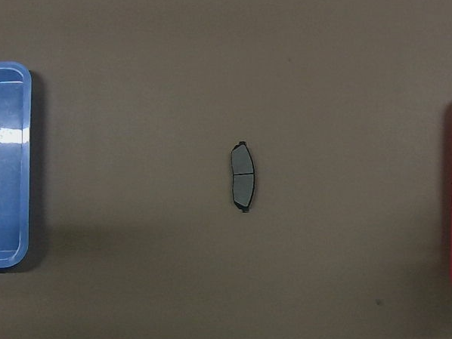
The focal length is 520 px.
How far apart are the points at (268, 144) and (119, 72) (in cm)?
28.2
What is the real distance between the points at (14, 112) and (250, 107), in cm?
39.3
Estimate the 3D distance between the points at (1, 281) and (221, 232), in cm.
36.3
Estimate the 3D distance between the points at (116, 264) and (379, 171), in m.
0.456
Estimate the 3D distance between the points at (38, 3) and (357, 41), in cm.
55.1
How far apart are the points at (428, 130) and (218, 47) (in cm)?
38.3
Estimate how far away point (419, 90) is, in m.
0.875
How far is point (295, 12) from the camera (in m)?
0.885
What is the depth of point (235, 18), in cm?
88.6
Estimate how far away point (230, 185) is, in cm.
85.1
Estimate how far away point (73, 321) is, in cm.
82.5
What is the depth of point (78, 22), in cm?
88.3
